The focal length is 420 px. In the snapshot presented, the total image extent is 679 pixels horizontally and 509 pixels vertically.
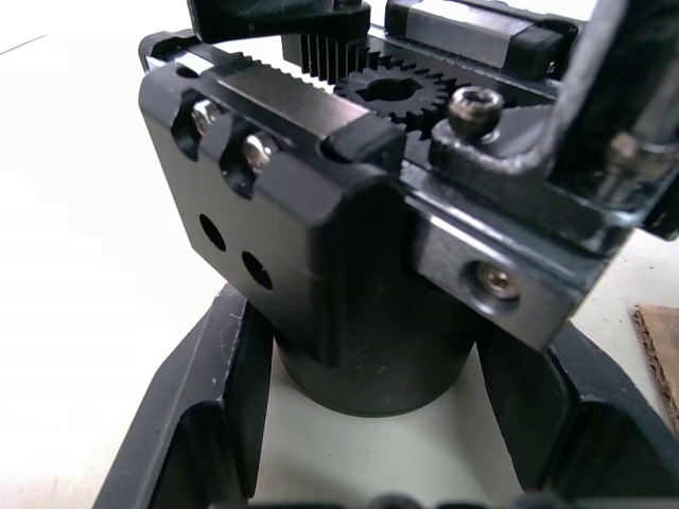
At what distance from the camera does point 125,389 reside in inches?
3.61

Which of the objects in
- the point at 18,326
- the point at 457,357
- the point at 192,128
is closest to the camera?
the point at 192,128

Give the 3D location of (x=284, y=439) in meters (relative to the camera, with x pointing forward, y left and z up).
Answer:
(0.086, 0.011, -0.038)

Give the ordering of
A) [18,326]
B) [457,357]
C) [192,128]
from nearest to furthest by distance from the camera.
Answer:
[192,128]
[457,357]
[18,326]

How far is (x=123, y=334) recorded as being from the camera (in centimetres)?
10.1

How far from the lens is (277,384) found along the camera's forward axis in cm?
9.3

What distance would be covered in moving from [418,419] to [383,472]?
0.013m

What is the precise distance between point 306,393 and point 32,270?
8.4cm

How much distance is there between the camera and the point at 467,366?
96 mm

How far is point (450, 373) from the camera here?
0.078 metres

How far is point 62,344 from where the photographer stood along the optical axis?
0.325 ft

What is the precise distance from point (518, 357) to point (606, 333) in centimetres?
4.8

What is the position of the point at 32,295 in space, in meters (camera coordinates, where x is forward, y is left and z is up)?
(0.108, 0.080, -0.011)

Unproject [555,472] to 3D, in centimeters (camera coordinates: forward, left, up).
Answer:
(6.2, -3.2, -3.3)

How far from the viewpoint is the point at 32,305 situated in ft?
0.348

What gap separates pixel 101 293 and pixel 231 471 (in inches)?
2.73

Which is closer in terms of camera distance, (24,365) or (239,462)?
(239,462)

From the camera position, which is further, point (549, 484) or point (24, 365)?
point (24, 365)

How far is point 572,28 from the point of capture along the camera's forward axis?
0.061 meters

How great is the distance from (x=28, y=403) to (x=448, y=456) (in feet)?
0.292

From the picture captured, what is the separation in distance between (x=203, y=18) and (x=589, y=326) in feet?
0.349

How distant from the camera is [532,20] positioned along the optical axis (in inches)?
2.47
